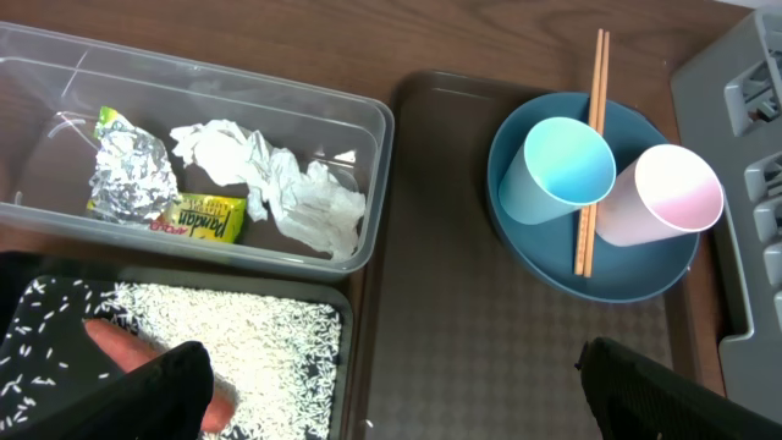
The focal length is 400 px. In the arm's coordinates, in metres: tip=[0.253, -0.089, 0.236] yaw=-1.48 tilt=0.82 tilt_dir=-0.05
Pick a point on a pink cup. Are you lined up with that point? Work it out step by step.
Pink cup: pixel (664, 202)
Spot straight below the gripper: (344, 364)
Gap right in the picture ~ 0.279 m
Gap up in the picture ~ 0.141 m
Picture right, in the arm's axes = (cos(yaw), sin(yaw)) = (cos(-1.48), sin(-1.48)) = (0.091, -0.996)
Picture up, in the arm's axes = (-sin(yaw), cos(yaw)) = (0.996, 0.091)
Move = gap right * picture right + gap up * picture up = 0.279 * (0.091, -0.996) + 0.141 * (0.996, 0.091) = (0.166, -0.265) m
New position = tip + move = (0.253, -0.089) + (0.166, -0.265) = (0.419, -0.354) m
Length of the move = sqrt(0.166**2 + (-0.265)**2) = 0.313 m
Lined up (within 0.02 m)? 0.313 >= 0.02, so no
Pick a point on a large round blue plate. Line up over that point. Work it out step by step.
Large round blue plate: pixel (637, 270)
Spot straight below the gripper: (344, 364)
Gap right in the picture ~ 0.261 m
Gap up in the picture ~ 0.084 m
Picture right, in the arm's axes = (cos(yaw), sin(yaw)) = (cos(-1.48), sin(-1.48)) = (0.091, -0.996)
Picture up, in the arm's axes = (-sin(yaw), cos(yaw)) = (0.996, 0.091)
Move = gap right * picture right + gap up * picture up = 0.261 * (0.091, -0.996) + 0.084 * (0.996, 0.091) = (0.107, -0.252) m
New position = tip + move = (0.253, -0.089) + (0.107, -0.252) = (0.360, -0.341) m
Length of the move = sqrt(0.107**2 + (-0.252)**2) = 0.274 m
Lined up to begin with (within 0.02 m)? 0.274 >= 0.02, so no
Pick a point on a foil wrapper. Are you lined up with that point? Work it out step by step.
Foil wrapper: pixel (135, 179)
Spot straight below the gripper: (344, 364)
Gap right in the picture ~ -0.182 m
Gap up in the picture ~ 0.141 m
Picture right, in the arm's axes = (cos(yaw), sin(yaw)) = (cos(-1.48), sin(-1.48)) = (0.091, -0.996)
Picture up, in the arm's axes = (-sin(yaw), cos(yaw)) = (0.996, 0.091)
Move = gap right * picture right + gap up * picture up = -0.182 * (0.091, -0.996) + 0.141 * (0.996, 0.091) = (0.124, 0.194) m
New position = tip + move = (0.253, -0.089) + (0.124, 0.194) = (0.377, 0.105) m
Length of the move = sqrt(0.124**2 + 0.194**2) = 0.230 m
Lined up (within 0.02 m)? 0.230 >= 0.02, so no
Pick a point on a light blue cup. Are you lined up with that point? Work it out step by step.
Light blue cup: pixel (560, 175)
Spot straight below the gripper: (344, 364)
Gap right in the picture ~ 0.184 m
Gap up in the picture ~ 0.164 m
Picture right, in the arm's axes = (cos(yaw), sin(yaw)) = (cos(-1.48), sin(-1.48)) = (0.091, -0.996)
Picture up, in the arm's axes = (-sin(yaw), cos(yaw)) = (0.996, 0.091)
Move = gap right * picture right + gap up * picture up = 0.184 * (0.091, -0.996) + 0.164 * (0.996, 0.091) = (0.180, -0.168) m
New position = tip + move = (0.253, -0.089) + (0.180, -0.168) = (0.433, -0.257) m
Length of the move = sqrt(0.180**2 + (-0.168)**2) = 0.246 m
Lined up (within 0.02 m)? 0.246 >= 0.02, so no
